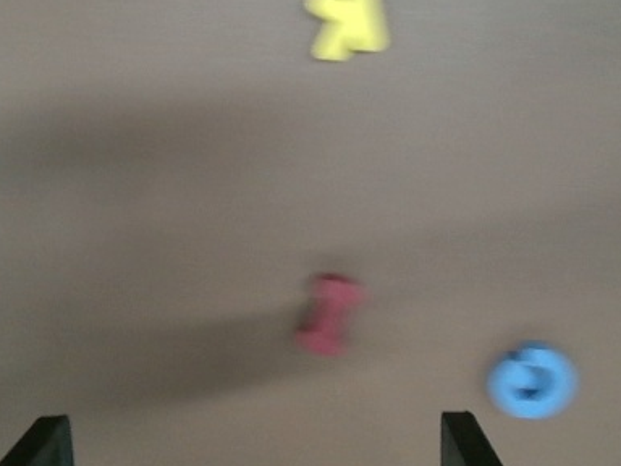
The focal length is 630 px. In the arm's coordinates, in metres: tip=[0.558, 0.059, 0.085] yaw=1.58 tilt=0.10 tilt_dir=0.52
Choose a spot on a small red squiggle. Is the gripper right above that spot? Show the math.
Small red squiggle: at (329, 313)
Going straight down, the gripper lands at: (259, 294)
Gap right in the picture ~ 0.029 m
Gap up in the picture ~ -0.008 m
Picture right, in the arm's axes = (cos(yaw), sin(yaw)) = (cos(1.58), sin(1.58)) = (-0.009, 1.000)
Picture up, in the arm's axes = (-sin(yaw), cos(yaw)) = (-1.000, -0.009)
Move = gap right * picture right + gap up * picture up = 0.029 * (-0.009, 1.000) + (-0.008) * (-1.000, -0.009) = (0.008, 0.029) m
Target = tip + move = (0.558, 0.059) + (0.008, 0.029) = (0.566, 0.088) m
Length of the move = sqrt(0.008**2 + 0.029**2) = 0.030 m
Lined up (within 0.02 m)? 0.030 >= 0.02, so no
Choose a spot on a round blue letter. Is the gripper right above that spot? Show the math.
Round blue letter: at (532, 381)
Going straight down, the gripper lands at: (259, 294)
Gap right in the picture ~ 0.117 m
Gap up in the picture ~ -0.043 m
Picture right, in the arm's axes = (cos(yaw), sin(yaw)) = (cos(1.58), sin(1.58)) = (-0.009, 1.000)
Picture up, in the arm's axes = (-sin(yaw), cos(yaw)) = (-1.000, -0.009)
Move = gap right * picture right + gap up * picture up = 0.117 * (-0.009, 1.000) + (-0.043) * (-1.000, -0.009) = (0.042, 0.117) m
Target = tip + move = (0.558, 0.059) + (0.042, 0.117) = (0.600, 0.176) m
Length of the move = sqrt(0.042**2 + 0.117**2) = 0.124 m
Lined up (within 0.02 m)? 0.124 >= 0.02, so no
